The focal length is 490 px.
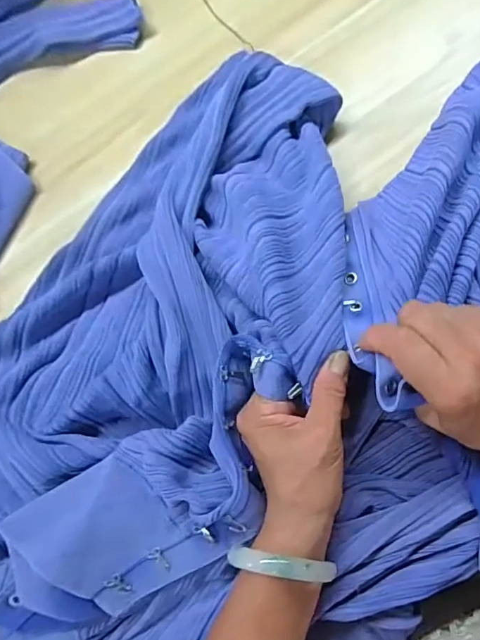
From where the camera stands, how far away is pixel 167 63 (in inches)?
18.71

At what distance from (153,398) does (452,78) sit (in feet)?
1.190

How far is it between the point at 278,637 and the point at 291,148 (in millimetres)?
352

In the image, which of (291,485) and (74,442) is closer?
(291,485)

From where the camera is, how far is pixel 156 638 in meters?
0.361

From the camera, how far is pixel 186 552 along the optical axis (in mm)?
339

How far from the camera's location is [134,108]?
0.475 m

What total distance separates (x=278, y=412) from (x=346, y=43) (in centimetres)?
33.0

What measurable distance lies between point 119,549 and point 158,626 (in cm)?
7.6

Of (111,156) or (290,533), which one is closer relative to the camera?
(290,533)

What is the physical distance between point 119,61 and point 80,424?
30.4cm

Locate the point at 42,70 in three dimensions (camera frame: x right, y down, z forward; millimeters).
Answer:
(-142, -195, 489)

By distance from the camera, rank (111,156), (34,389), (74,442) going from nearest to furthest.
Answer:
(74,442) < (34,389) < (111,156)

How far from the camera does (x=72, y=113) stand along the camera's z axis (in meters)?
0.482

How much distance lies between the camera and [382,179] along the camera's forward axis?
16.31 inches

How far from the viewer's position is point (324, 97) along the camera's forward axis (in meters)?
0.407

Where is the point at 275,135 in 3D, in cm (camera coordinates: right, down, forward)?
(4.0, -14.0, 41.4)

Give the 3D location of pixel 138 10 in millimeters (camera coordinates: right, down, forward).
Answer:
(-65, -246, 476)

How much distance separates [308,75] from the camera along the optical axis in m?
0.412

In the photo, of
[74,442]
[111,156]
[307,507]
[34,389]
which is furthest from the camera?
[111,156]

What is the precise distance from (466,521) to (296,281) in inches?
8.22

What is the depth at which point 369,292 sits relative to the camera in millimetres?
346

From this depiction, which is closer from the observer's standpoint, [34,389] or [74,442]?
[74,442]
